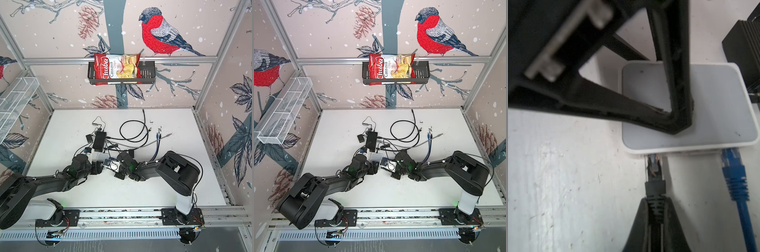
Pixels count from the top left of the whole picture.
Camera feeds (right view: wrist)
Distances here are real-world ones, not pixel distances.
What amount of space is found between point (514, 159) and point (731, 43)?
0.697ft

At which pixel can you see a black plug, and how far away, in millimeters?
(653, 174), 91 millimeters

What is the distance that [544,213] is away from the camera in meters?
0.10

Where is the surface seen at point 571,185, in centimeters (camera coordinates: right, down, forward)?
(-4.1, 3.8, 10.4)

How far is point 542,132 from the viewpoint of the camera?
116 millimetres

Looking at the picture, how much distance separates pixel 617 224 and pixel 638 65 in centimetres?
10.6

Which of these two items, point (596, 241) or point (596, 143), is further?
point (596, 143)

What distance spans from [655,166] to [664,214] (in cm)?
2.5

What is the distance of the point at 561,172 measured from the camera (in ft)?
0.35

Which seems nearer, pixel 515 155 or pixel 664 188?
pixel 664 188

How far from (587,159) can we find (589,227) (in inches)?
1.59

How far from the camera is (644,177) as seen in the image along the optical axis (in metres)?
0.11

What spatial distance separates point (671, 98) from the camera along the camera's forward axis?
6.2cm

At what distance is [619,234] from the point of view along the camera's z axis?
0.10m

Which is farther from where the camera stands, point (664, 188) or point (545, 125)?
point (545, 125)

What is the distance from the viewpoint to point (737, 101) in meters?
0.10

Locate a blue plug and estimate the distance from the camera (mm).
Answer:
(732,166), 93 mm

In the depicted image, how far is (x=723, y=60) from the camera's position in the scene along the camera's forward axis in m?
0.15

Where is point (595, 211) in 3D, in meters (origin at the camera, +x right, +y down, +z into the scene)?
(-0.024, 0.053, 0.099)
